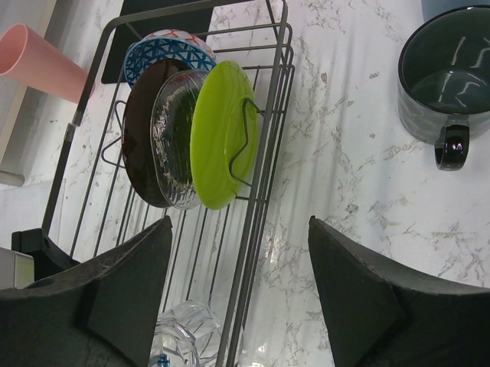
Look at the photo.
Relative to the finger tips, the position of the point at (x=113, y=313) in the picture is lower.
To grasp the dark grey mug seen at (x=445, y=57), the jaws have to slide right.
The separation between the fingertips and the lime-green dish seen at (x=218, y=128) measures 132 millimeters.
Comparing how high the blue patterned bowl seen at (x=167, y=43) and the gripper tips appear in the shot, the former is higher.
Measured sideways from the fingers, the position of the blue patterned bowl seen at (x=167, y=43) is 76 millimeters left.
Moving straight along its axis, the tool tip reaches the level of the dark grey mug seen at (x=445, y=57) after 189 millimeters.
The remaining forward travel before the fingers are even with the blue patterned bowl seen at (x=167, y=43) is 233 millimeters.
